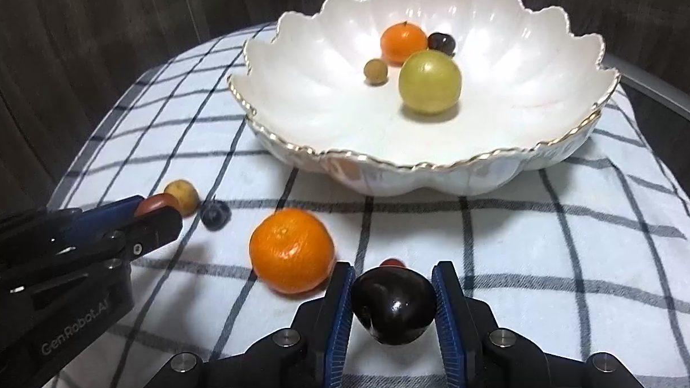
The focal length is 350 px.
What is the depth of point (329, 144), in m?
0.24
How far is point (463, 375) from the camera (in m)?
0.07
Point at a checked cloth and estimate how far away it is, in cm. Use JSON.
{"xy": [591, 253], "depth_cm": 17.3}
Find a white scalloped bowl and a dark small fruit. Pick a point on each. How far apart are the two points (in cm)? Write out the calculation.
White scalloped bowl: pixel (537, 84), depth ≈ 27.5 cm
Dark small fruit: pixel (392, 300), depth ≈ 10.2 cm
Difference across the image ≈ 17.0 cm
Depth difference = 27.5 - 10.2 = 17.3 cm
Distance = √(difference across the image² + depth difference²) = √(17.0² + 17.3²) = 24.3 cm
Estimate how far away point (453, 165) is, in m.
0.15
